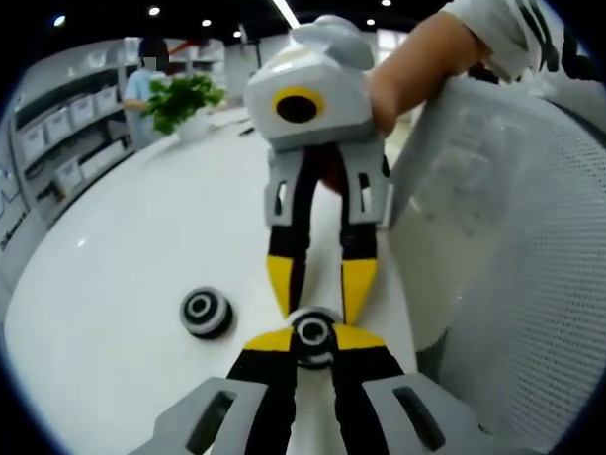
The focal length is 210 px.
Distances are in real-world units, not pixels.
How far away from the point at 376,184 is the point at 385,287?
0.088 m

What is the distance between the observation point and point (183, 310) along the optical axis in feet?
0.445

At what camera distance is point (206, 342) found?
0.436ft

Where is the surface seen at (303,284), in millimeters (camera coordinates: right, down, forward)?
(1, 48, 173)

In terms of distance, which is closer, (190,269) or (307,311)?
(307,311)

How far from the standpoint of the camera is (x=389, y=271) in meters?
0.174

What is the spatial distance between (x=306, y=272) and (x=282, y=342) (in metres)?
0.098

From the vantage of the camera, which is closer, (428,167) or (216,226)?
(428,167)

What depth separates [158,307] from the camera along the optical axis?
0.157 m

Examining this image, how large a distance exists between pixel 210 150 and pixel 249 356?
0.593m

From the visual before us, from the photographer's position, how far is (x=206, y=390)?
0.047m

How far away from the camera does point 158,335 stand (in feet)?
0.439

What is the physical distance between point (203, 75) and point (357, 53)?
0.838m

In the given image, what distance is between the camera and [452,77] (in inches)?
5.70

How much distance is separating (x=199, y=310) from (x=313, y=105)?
0.524ft

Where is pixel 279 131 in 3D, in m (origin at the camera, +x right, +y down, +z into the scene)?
(-0.015, -0.062, 0.125)

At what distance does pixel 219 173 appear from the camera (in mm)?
382

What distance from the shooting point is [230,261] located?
200 millimetres

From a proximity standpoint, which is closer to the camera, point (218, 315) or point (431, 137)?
point (218, 315)

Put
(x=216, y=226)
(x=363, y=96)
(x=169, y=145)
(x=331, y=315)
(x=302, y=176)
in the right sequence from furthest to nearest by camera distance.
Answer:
1. (x=169, y=145)
2. (x=216, y=226)
3. (x=302, y=176)
4. (x=331, y=315)
5. (x=363, y=96)

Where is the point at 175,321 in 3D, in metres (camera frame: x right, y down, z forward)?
(-0.112, 0.082, 0.146)

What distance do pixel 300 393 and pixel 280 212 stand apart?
0.424 feet

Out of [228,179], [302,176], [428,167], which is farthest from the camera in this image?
[228,179]
